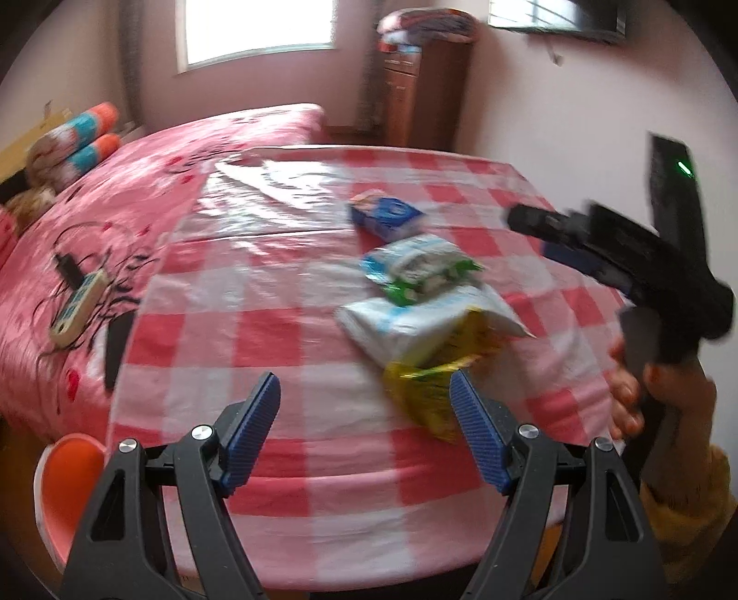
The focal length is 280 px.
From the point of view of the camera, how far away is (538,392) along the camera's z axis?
196 millimetres

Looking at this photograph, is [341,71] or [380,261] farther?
[341,71]

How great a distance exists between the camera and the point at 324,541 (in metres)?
0.126

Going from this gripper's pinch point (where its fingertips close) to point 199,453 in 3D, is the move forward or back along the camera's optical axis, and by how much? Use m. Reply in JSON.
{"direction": "back", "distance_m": 0.069}

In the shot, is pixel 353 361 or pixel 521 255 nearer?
pixel 353 361

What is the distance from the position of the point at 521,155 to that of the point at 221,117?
5.184 feet

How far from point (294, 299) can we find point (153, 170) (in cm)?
93.5

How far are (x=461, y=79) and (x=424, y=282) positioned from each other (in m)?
1.608

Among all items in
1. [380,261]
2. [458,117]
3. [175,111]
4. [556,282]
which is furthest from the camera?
[175,111]

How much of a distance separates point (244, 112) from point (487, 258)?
167.0cm

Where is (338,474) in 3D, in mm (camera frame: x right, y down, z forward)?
(-16, 110, 156)

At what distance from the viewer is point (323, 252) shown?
0.933 ft

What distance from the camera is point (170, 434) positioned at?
15.6cm

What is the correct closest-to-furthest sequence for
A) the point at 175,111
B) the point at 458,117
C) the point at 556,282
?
the point at 556,282, the point at 458,117, the point at 175,111

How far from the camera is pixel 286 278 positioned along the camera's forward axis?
0.853 feet

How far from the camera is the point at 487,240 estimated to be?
32.0 centimetres

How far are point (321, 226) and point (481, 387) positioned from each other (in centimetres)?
23.4

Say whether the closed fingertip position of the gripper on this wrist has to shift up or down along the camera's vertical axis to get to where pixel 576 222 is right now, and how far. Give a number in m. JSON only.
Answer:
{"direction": "up", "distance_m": 0.073}

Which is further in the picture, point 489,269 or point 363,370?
point 489,269

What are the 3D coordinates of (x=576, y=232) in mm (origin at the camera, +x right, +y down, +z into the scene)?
(102, -33, 105)

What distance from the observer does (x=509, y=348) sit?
0.223m

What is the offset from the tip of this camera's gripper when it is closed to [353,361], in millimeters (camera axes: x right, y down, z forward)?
(-8, 10, 79)

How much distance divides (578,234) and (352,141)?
242.8 cm

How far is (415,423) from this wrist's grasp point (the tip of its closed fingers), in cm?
6.7

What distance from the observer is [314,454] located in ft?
0.536

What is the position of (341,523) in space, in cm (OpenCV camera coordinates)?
(-1.4, 13.7, 13.5)

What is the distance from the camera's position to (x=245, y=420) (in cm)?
8.1
